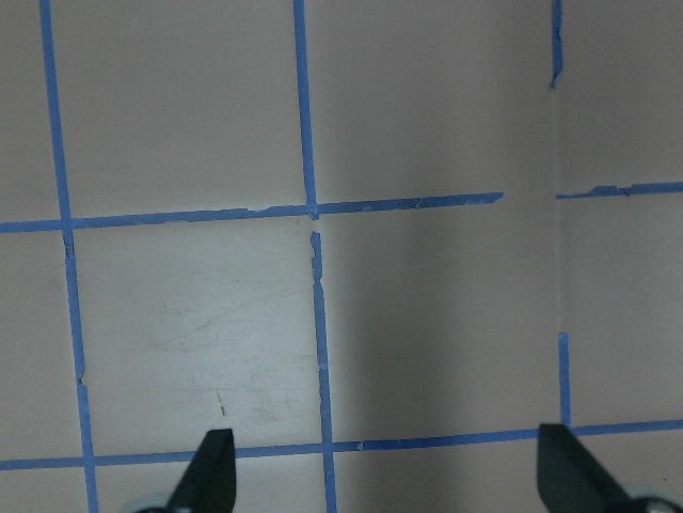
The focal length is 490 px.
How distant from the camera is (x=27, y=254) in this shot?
478mm

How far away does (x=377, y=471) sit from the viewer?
498 mm

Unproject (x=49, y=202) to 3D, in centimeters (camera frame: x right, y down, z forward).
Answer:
(-28.6, -5.1, 47.4)

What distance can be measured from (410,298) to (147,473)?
1.041 feet

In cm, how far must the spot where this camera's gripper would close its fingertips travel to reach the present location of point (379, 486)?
38.2

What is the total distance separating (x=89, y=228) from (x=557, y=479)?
0.469 m

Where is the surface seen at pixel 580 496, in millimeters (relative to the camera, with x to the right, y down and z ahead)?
(56, 58, 119)

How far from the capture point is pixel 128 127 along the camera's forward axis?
1.543ft

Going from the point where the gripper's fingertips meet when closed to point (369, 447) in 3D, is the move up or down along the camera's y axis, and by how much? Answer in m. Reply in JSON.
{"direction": "down", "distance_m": 0.134}

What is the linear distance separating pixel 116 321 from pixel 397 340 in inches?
10.88

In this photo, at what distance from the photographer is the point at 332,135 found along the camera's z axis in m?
0.473

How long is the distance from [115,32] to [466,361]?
1.517 ft

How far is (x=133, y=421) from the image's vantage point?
492 mm

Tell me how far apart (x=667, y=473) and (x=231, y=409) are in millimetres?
450

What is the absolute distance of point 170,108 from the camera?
0.469 metres

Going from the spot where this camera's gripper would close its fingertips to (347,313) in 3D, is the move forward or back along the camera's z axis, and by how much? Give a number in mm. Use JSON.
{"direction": "forward", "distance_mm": 326}

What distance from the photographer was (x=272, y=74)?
0.468 meters

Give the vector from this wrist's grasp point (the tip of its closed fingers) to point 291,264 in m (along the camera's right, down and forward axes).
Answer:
(-0.065, -0.050, 0.321)

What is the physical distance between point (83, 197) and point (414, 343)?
35.1 cm

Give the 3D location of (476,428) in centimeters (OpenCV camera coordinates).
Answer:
(13.1, 17.3, 49.6)

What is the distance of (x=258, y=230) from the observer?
0.479m

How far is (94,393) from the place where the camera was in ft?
1.606
